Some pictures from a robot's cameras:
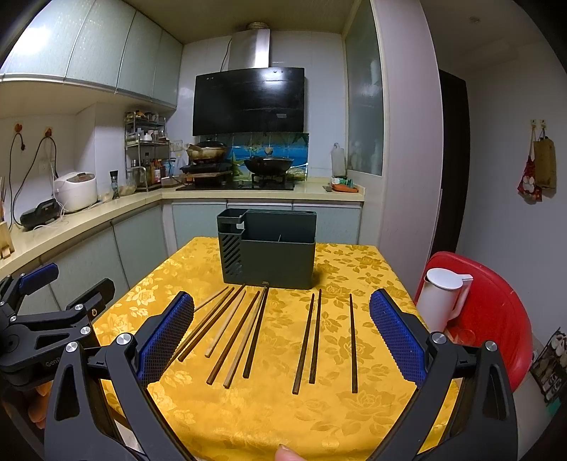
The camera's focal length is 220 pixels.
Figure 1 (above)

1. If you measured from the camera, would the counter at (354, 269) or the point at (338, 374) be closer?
the point at (338, 374)
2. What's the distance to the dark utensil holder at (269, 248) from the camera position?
450 millimetres
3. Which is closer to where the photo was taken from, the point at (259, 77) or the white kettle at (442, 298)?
the white kettle at (442, 298)
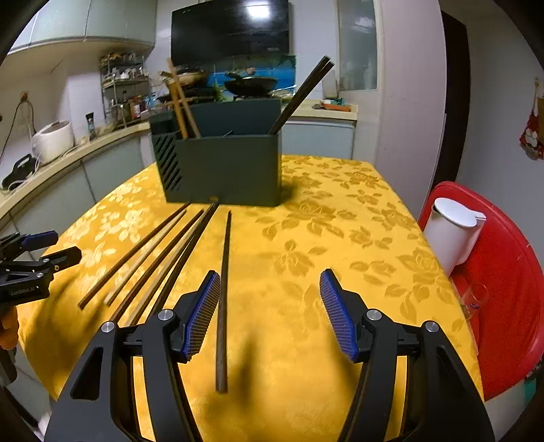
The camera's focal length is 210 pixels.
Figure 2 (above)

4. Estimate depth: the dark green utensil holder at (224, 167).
295 millimetres
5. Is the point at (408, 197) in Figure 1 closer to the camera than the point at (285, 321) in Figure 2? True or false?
false
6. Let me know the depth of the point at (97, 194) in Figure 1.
963 millimetres
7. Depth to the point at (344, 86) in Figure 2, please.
1039 millimetres
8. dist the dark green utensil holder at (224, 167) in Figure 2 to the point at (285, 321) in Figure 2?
225 millimetres
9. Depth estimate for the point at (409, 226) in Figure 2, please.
273 millimetres
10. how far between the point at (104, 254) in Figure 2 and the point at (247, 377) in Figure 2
257 millimetres
